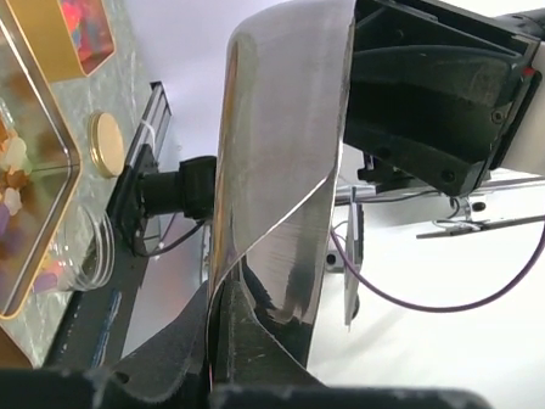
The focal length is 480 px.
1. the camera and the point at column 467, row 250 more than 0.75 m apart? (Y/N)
Y
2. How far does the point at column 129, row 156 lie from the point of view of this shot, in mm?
700
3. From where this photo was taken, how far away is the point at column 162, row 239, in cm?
77.9
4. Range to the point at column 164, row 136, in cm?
88.7
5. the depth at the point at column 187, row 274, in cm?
94.7
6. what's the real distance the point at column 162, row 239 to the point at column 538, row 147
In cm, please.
63.7
